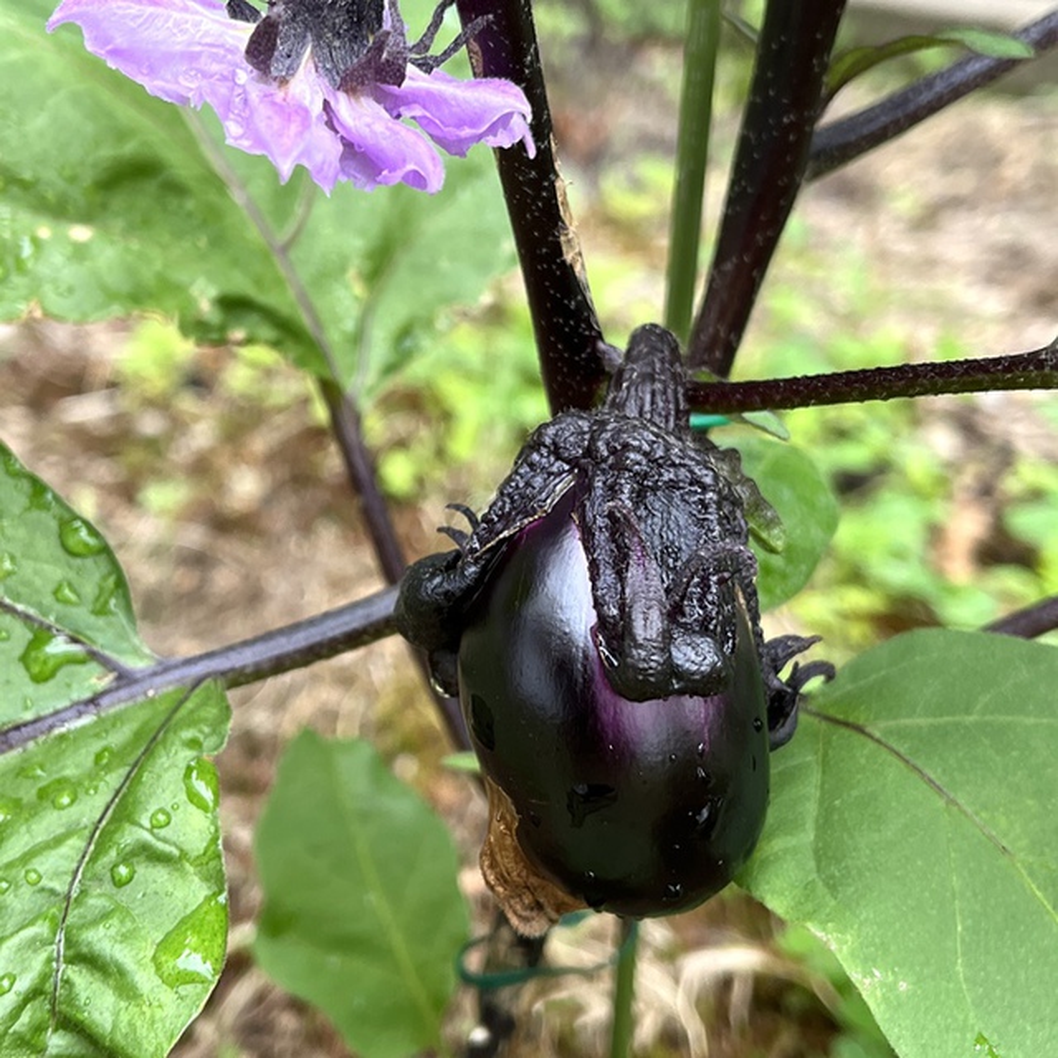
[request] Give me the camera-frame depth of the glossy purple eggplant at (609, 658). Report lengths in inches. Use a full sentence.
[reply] The distance from the camera to the glossy purple eggplant at (609, 658) is 9.4 inches.
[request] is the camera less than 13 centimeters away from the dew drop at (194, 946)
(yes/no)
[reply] No.
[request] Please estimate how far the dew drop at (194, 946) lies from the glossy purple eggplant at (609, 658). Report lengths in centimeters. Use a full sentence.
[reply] Going straight from the dew drop at (194, 946) to the glossy purple eggplant at (609, 658) covers 9.3 centimeters.
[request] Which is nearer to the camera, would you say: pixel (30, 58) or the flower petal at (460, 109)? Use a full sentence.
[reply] The nearer to the camera, of pixel (30, 58) and the flower petal at (460, 109), is the flower petal at (460, 109).
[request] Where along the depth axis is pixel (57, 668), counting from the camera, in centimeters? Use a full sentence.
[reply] Looking through the camera, pixel (57, 668) is about 30.9 centimeters away.
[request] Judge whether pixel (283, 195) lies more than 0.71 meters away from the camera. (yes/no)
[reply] No.
